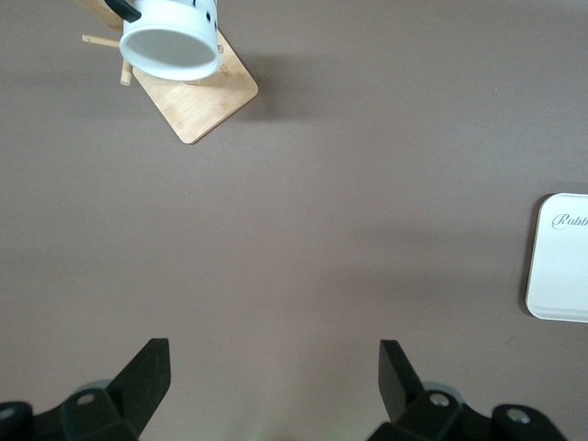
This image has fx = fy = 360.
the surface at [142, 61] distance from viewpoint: 36.6cm
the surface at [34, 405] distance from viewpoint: 70.0cm
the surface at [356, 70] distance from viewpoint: 59.2cm
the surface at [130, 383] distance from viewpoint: 11.7cm
